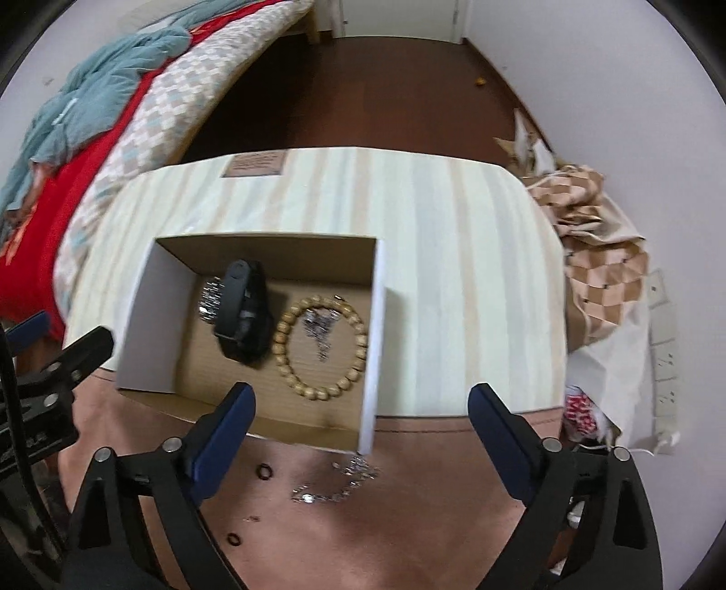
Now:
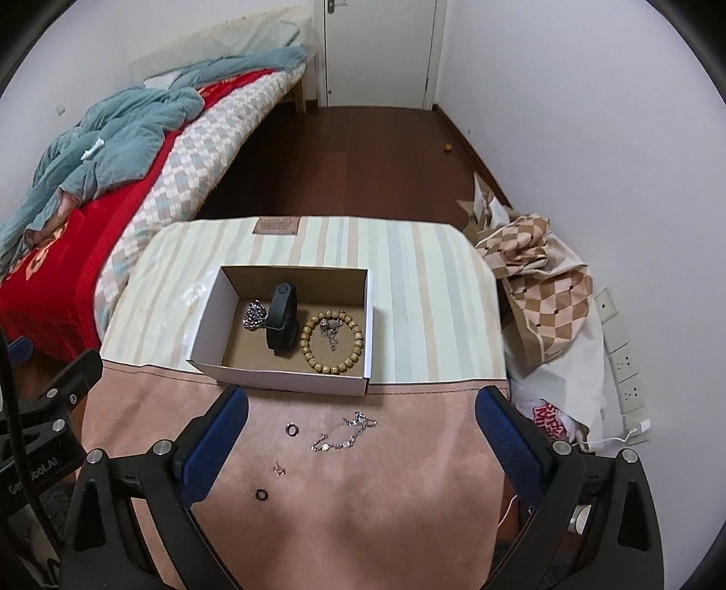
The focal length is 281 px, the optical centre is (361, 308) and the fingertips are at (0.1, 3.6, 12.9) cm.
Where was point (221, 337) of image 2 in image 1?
[168, 333]
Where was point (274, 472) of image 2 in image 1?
[244, 518]
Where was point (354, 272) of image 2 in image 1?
[355, 242]
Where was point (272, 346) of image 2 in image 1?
[230, 354]
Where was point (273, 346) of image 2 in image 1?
[232, 354]
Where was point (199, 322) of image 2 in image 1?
[129, 319]
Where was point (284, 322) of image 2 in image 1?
[240, 324]
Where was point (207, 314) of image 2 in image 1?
[139, 306]
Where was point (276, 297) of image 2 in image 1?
[227, 283]
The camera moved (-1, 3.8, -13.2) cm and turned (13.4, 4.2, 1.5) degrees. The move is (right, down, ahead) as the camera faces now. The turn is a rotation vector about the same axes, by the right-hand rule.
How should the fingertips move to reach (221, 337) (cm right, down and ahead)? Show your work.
Same point in image 1: (168, 333)
Lens distortion: too large to triangulate
Estimated depth ≈ 30.5 cm
Right of the camera ≈ -16.7 cm
Down from the camera ≈ 3.5 cm
Offset = (right, down, depth) - fingertips = (-16.7, 3.5, 30.5) - (0.1, 3.6, 12.9) = (-16.8, -0.1, 17.6) cm
If I closed now, would that point be between the fingertips? no
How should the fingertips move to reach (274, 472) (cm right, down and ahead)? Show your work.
Same point in image 1: (244, 518)
Lens distortion: too large to triangulate
Estimated depth ≈ 25.0 cm
Right of the camera ≈ -9.2 cm
Down from the camera ≈ 17.4 cm
Offset = (right, down, depth) - fingertips = (-9.2, 17.4, 25.0) - (0.1, 3.6, 12.9) = (-9.3, 13.8, 12.1) cm
If I closed now, would that point be between the fingertips? no
